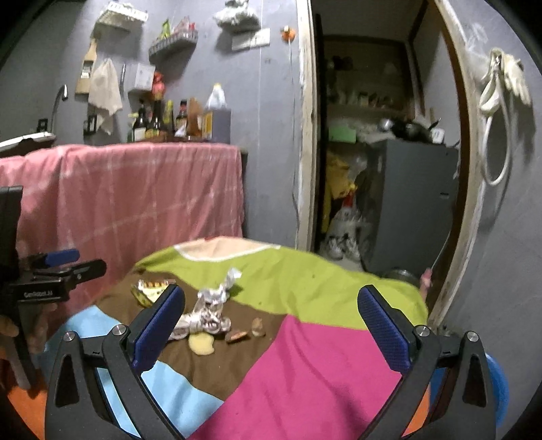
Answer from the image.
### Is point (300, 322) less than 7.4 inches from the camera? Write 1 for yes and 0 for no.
0

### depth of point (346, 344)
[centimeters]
19.8 centimeters

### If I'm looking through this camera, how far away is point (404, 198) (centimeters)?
91.9 centimeters

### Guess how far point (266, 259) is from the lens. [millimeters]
405 millimeters

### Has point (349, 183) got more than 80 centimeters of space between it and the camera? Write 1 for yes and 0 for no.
1

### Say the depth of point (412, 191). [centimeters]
89.4 centimeters

